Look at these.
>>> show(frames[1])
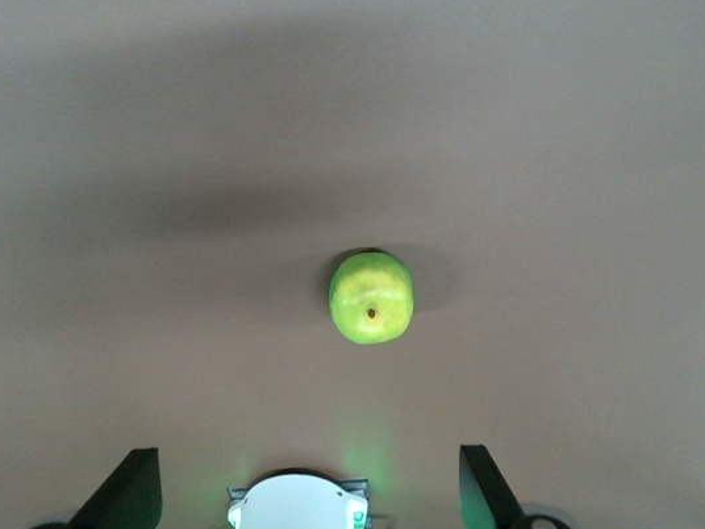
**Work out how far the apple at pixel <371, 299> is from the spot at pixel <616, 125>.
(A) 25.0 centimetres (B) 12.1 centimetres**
(A)

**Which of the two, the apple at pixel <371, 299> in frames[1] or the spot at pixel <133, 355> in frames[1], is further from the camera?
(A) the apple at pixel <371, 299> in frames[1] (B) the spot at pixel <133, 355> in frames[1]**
(B)

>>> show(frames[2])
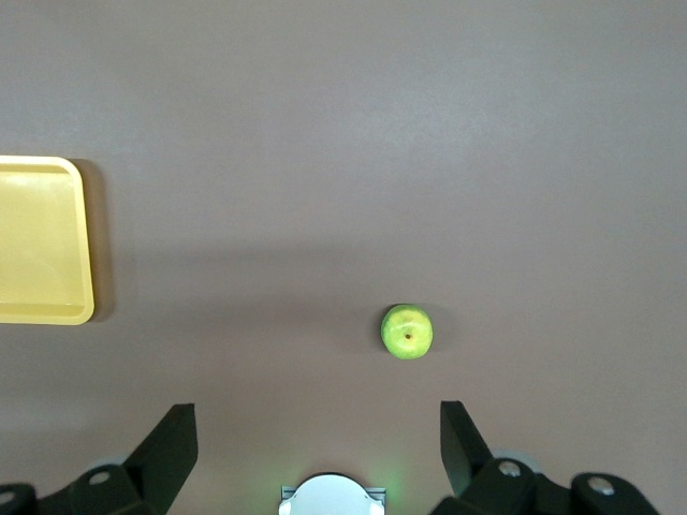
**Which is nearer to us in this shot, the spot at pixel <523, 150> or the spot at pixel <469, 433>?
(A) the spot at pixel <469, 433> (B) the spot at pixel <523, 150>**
(A)

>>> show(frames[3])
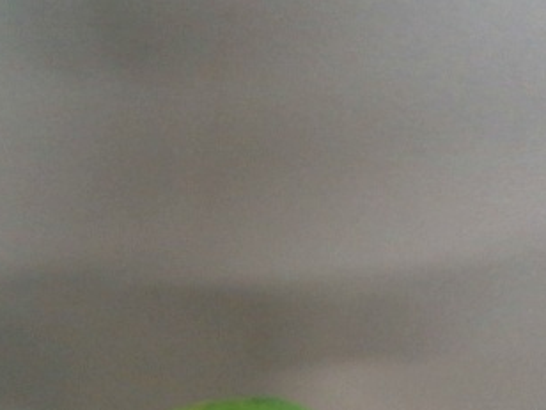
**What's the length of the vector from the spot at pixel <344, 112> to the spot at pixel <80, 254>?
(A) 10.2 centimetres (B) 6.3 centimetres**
(A)

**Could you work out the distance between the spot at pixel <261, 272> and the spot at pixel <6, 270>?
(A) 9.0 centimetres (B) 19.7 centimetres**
(A)

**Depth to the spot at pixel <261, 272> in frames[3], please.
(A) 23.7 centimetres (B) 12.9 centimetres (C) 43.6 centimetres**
(A)

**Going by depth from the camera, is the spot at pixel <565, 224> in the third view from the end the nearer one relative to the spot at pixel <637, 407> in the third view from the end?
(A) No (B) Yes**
(B)

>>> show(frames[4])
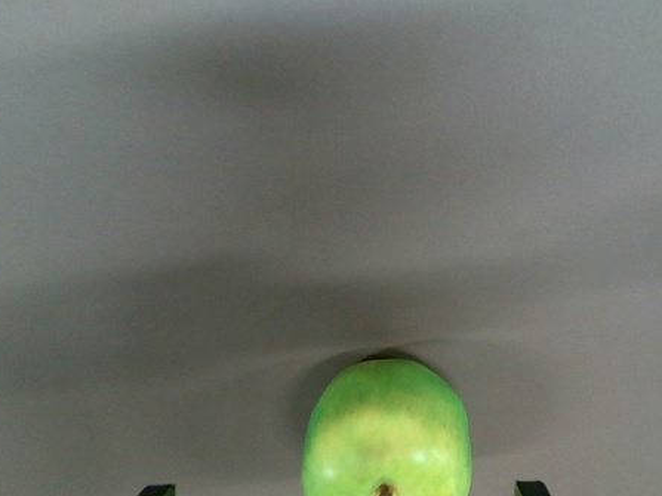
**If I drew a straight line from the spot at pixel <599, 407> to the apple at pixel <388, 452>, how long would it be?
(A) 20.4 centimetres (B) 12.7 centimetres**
(B)

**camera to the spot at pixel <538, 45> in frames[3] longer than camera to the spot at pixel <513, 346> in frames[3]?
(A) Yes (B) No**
(B)

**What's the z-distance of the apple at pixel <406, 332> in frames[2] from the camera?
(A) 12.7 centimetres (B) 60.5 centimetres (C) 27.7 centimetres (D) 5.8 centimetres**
(B)

